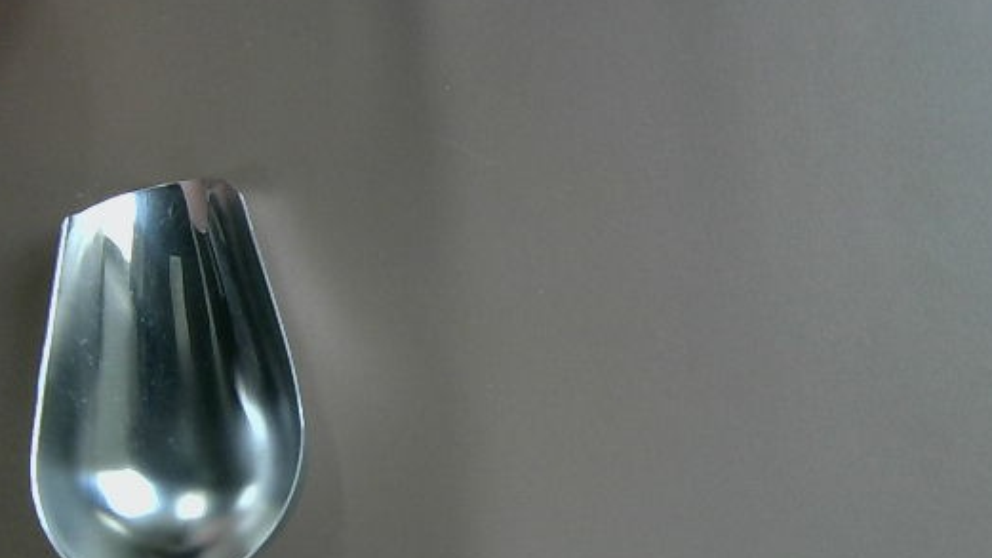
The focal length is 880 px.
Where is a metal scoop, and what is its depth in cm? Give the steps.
Pixel: (168, 410)
Endpoints: (33, 437), (300, 458)
Size in the image = sqrt((300 - 33)^2 + (458 - 437)^2) = 268 px
Actual size ≈ 9.6 cm
Distance from the camera = focal length * actual size / size in the image = 880 * 9.6 / 268 = 31.5 cm
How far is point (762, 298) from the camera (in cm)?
32.9
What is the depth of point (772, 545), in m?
0.326
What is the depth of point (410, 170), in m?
0.338
